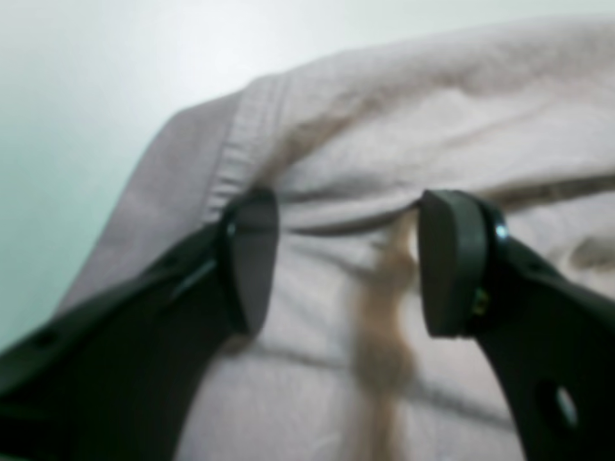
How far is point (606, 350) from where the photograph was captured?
0.170 feet

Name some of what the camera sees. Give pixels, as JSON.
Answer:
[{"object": "cloth", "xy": [510, 116]}, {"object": "stitched hem", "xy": [242, 141]}]

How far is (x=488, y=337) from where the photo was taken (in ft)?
0.266

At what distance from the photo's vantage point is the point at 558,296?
61mm

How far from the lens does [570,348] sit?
0.193 ft

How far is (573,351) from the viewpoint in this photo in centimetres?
5.8

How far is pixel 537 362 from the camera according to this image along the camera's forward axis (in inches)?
2.61

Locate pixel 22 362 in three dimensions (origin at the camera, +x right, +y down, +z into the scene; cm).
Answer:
(-4.0, 1.9, 5.4)

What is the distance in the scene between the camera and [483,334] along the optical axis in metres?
0.082

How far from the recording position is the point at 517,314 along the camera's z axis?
0.071m
